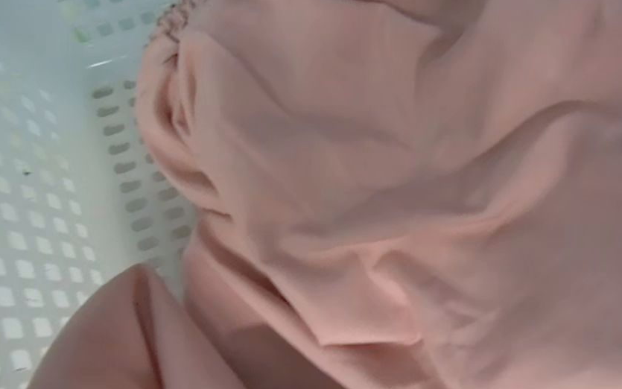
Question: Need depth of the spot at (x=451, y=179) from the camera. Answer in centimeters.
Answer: The depth is 18.3 cm.

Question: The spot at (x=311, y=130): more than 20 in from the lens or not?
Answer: no

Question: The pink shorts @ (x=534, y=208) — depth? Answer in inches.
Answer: 6.5 in, roughly.

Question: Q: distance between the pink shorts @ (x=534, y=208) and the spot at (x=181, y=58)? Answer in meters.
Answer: Around 0.134 m, point to point.

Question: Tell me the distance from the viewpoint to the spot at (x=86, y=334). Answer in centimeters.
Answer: About 17.1 cm.

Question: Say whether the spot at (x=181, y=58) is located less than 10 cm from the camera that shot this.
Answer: no

